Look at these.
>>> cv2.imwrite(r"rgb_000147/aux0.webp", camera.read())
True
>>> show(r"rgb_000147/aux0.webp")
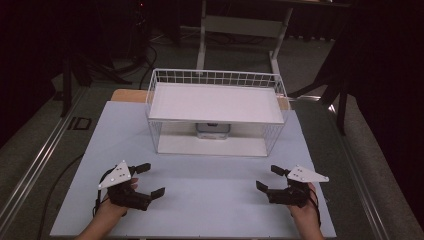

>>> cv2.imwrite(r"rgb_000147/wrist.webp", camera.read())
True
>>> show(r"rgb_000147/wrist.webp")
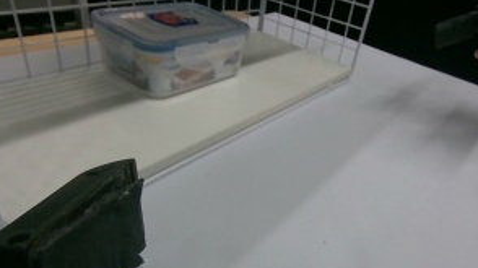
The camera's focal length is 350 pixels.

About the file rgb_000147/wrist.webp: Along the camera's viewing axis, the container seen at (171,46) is 27.5 cm out.
